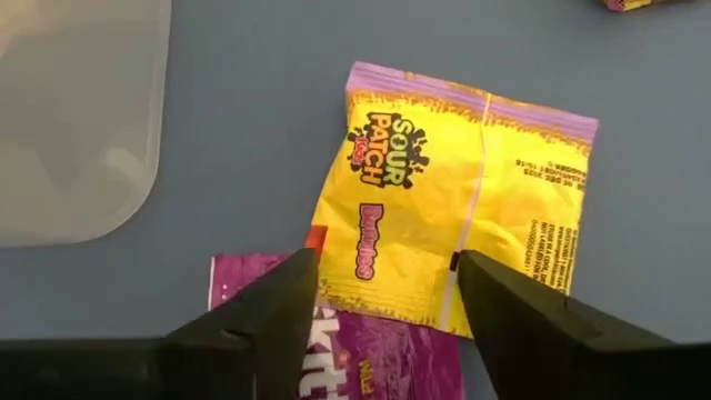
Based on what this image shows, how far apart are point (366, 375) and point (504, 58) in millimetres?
117

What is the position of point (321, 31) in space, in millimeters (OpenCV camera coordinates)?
(-13, -62, 131)

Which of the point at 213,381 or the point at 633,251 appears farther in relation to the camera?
the point at 633,251

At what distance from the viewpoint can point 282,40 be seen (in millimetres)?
129

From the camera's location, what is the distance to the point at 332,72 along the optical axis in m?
0.13

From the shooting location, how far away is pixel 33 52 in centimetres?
12.5

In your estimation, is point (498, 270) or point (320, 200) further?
point (320, 200)

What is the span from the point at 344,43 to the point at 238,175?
0.199 ft

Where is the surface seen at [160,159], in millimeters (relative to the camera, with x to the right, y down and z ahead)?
(-64, -14, 116)

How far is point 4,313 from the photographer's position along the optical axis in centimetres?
10.3

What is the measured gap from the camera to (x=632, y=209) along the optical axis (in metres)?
0.12

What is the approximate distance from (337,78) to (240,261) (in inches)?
2.74

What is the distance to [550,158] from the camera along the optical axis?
11.0 centimetres

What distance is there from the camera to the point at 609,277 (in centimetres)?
11.2

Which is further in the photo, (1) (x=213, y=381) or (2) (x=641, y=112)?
(2) (x=641, y=112)

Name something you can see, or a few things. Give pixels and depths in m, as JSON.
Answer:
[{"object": "yellow packet", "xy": [454, 195], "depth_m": 0.107}, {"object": "magenta packet", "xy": [368, 356], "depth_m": 0.100}]

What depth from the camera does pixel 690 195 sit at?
0.12 m

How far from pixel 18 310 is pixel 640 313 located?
0.18 m
